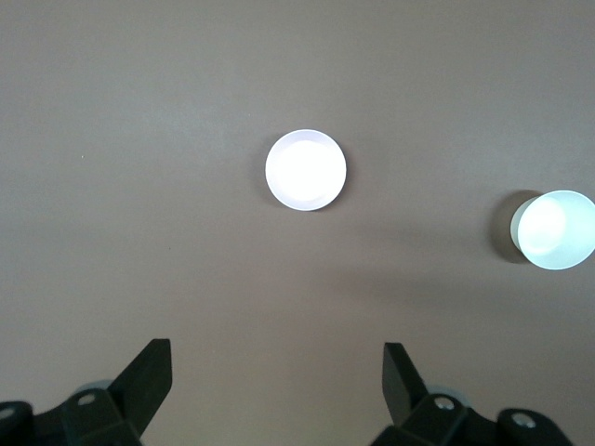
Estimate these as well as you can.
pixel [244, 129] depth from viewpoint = 57.6 centimeters
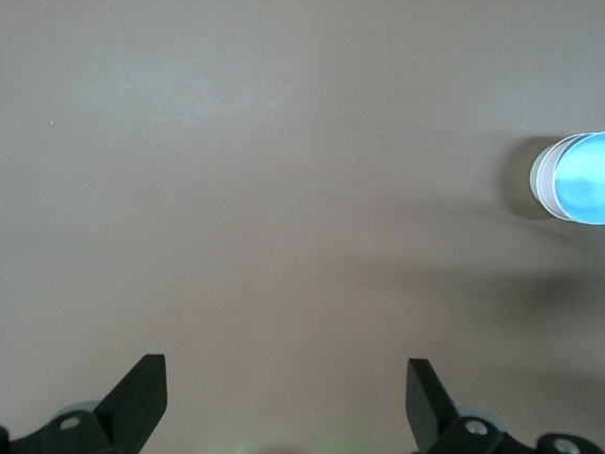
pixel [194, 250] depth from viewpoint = 63.6 centimeters
